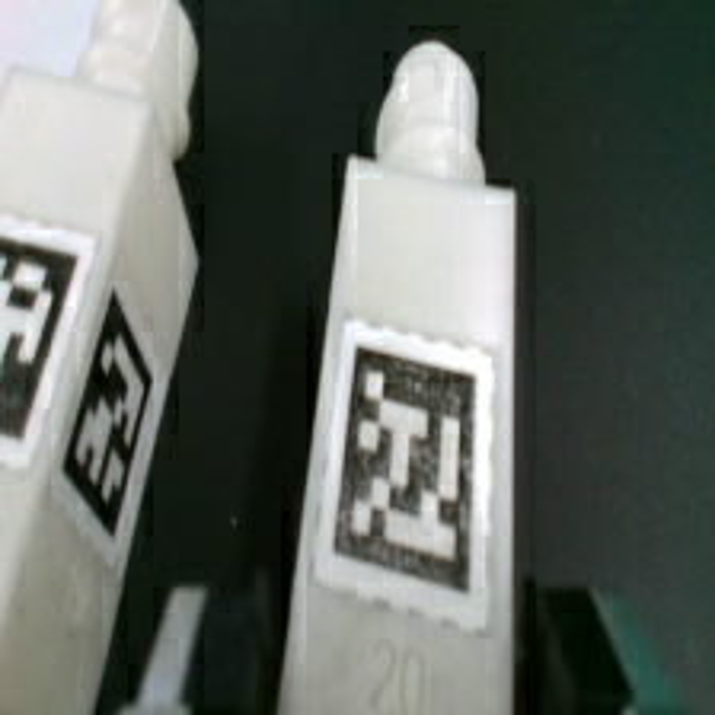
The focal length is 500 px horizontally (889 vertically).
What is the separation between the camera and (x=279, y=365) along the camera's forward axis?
116mm

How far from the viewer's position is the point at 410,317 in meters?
0.082

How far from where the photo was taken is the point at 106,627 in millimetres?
96

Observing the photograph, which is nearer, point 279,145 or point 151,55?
point 151,55

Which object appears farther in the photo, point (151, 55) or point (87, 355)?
point (151, 55)

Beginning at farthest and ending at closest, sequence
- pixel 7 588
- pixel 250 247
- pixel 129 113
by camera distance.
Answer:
pixel 250 247
pixel 129 113
pixel 7 588

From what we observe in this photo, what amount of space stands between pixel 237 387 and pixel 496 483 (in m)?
0.062

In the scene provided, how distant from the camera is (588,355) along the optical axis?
11.7 centimetres

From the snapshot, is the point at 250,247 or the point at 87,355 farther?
the point at 250,247

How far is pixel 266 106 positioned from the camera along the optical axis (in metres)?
0.139

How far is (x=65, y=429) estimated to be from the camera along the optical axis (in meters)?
0.082

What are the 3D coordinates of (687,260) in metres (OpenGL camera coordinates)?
(0.080, 0.013, -0.125)

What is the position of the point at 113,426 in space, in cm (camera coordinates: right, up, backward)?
(-4.7, -0.8, -9.5)

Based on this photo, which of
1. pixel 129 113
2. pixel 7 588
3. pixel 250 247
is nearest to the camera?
pixel 7 588

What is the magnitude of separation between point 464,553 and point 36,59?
0.141m

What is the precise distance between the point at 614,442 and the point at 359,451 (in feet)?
0.215

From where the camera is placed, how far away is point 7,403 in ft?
0.263

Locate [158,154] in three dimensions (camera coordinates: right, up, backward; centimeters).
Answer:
(-4.1, 2.2, -10.2)

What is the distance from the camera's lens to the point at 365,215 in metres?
0.089

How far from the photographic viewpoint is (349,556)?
0.071 m

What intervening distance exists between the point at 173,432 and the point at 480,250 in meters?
0.069

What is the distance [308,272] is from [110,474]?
0.050 m

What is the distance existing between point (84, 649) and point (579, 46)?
0.148m
